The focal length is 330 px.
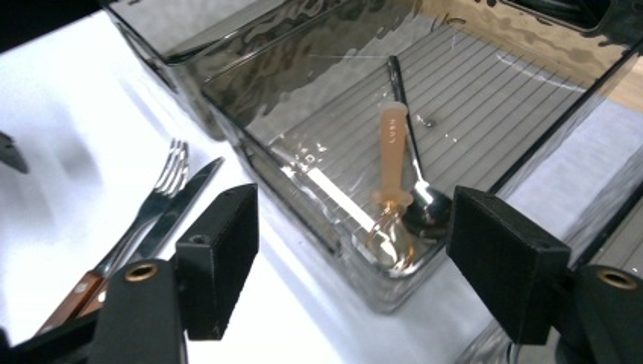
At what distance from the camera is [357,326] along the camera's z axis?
180mm

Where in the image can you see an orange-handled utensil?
(393, 155)

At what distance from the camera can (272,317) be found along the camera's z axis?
0.188 metres

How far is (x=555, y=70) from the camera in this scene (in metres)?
0.269

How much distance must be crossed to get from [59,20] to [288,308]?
47.5 cm

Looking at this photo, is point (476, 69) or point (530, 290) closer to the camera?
point (530, 290)

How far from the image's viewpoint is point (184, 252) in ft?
0.225

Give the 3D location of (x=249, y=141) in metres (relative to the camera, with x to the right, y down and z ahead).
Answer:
(-0.036, -0.020, 0.168)

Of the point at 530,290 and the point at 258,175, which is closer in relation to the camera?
the point at 530,290

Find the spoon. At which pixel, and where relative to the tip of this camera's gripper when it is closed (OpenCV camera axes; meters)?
[413, 163], offset (0.057, -0.020, 0.123)

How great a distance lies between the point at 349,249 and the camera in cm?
14.0

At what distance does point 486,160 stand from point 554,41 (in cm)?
12.8

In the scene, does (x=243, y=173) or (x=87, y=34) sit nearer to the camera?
(x=243, y=173)

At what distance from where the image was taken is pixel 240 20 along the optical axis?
358mm

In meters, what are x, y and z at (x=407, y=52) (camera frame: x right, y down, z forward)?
(0.079, -0.119, 0.301)

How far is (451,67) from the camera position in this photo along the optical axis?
0.934ft

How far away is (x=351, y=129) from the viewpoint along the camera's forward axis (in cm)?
25.8

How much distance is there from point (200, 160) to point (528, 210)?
0.234 metres

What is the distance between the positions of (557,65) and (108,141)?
0.381 meters
